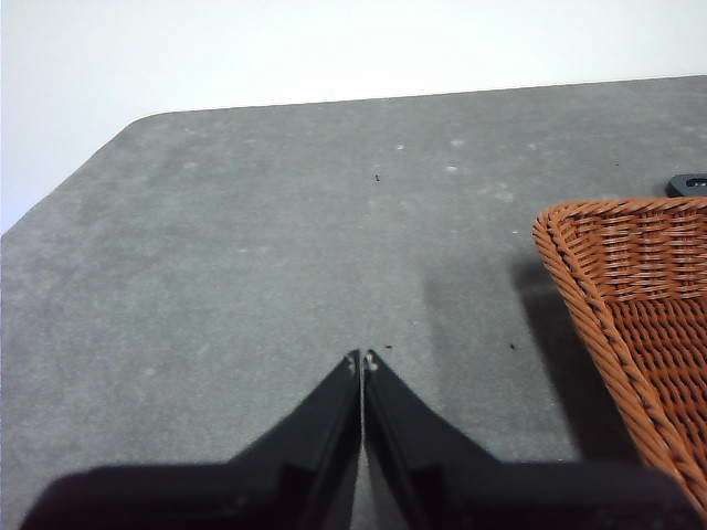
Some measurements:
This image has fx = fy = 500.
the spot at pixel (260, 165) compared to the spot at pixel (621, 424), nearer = the spot at pixel (621, 424)
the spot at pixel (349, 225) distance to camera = 43 cm
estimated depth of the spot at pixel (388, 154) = 56 cm
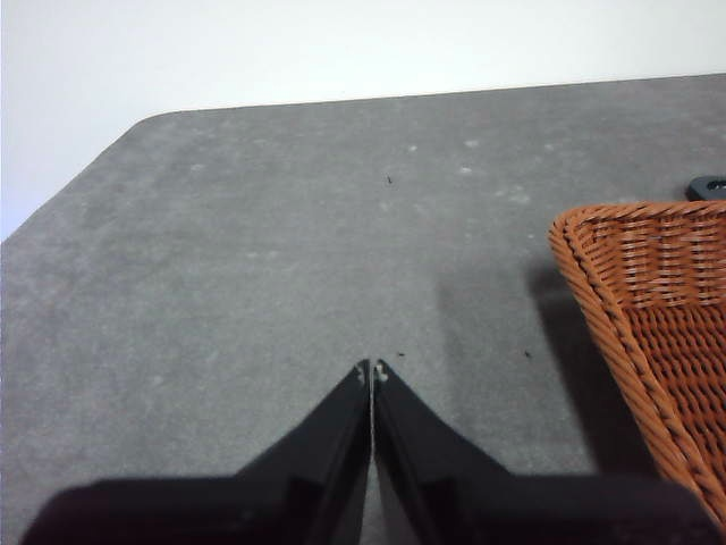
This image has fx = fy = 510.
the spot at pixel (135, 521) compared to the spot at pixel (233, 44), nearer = the spot at pixel (135, 521)
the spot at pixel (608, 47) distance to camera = 70 cm
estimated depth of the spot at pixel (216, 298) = 37 cm
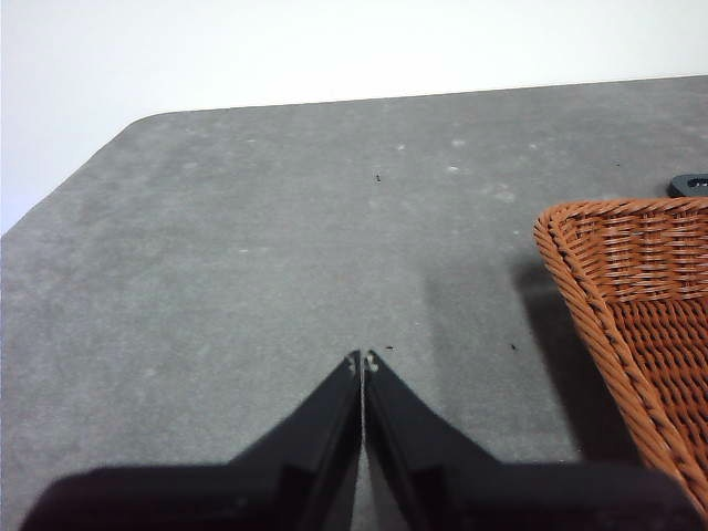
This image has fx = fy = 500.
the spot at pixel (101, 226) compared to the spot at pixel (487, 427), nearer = the spot at pixel (487, 427)
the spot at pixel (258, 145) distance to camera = 61 cm
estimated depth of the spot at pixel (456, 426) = 26 cm
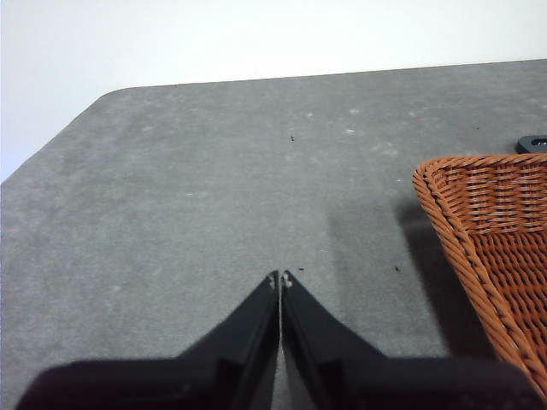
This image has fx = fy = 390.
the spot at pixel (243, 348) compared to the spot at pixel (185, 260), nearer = the spot at pixel (243, 348)
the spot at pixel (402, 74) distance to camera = 70 cm
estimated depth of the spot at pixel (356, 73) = 73 cm
